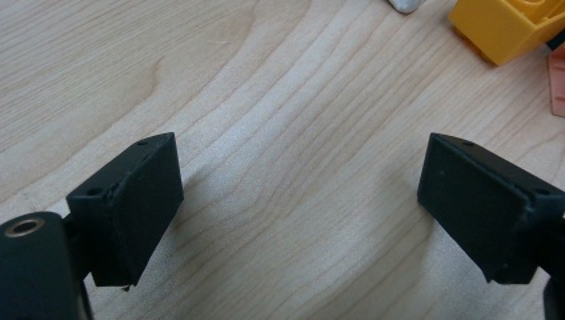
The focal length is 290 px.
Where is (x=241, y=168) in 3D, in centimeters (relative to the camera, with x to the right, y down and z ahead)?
(-1.5, 0.3, 10.3)

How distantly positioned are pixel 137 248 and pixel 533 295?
0.376ft

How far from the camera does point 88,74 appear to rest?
0.387 ft

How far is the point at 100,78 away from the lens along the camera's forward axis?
0.385 feet

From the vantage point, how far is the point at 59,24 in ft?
0.420

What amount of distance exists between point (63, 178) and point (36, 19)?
82 mm

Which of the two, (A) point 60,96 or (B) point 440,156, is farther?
(A) point 60,96

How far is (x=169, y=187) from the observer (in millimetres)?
80

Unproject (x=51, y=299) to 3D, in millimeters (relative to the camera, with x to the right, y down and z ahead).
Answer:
(-33, 20, 41)

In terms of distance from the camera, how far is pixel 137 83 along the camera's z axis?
117 millimetres

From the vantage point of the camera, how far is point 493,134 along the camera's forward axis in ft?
0.365

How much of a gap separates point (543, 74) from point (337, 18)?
0.091m

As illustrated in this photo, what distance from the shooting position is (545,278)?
0.088 meters

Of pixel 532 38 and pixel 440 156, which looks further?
pixel 532 38

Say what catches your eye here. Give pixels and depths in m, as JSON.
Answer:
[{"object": "orange-yellow brick", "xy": [507, 26], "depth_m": 0.108}]

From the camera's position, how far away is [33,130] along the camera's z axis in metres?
0.108

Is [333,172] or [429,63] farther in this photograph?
[429,63]
